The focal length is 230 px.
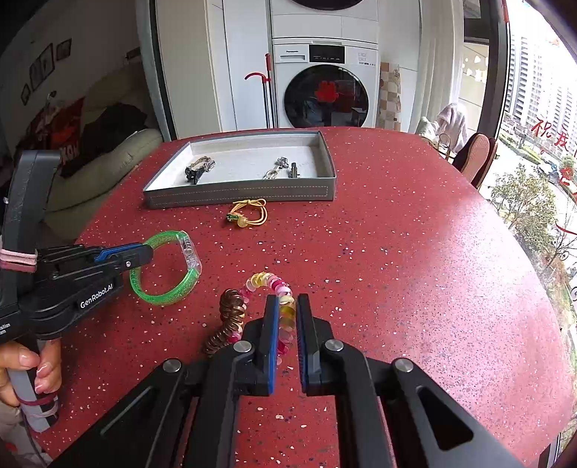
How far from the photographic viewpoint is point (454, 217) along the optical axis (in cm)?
28.2

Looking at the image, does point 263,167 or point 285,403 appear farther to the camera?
point 263,167

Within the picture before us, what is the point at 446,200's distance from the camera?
31.5cm

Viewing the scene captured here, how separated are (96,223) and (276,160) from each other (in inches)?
14.49

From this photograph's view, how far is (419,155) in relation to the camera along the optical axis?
446 millimetres

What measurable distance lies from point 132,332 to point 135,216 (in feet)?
0.71

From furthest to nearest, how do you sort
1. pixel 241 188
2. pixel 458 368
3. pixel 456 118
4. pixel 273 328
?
pixel 456 118, pixel 241 188, pixel 458 368, pixel 273 328

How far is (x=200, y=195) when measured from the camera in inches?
12.07

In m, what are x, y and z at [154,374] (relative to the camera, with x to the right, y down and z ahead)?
(-0.043, 0.044, 0.053)

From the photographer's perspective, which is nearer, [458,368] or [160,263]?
[458,368]

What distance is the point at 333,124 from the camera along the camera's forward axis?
1.26 m

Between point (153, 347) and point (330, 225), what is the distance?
0.24 meters

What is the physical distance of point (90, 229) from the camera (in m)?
0.31

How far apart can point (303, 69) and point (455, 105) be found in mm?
806

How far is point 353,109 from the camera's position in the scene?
1.18 meters

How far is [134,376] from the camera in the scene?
0.462 ft

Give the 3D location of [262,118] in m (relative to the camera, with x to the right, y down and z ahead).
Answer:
(-0.158, -0.723, 1.288)

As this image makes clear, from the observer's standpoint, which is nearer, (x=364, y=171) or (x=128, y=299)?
(x=128, y=299)

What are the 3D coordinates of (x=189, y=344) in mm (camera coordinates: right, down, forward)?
(-87, 96, 170)

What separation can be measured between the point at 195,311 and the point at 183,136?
1154 millimetres

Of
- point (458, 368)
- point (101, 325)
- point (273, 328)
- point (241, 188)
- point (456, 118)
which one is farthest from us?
point (456, 118)

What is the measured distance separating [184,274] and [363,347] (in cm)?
19.2

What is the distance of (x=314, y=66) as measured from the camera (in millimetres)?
1016
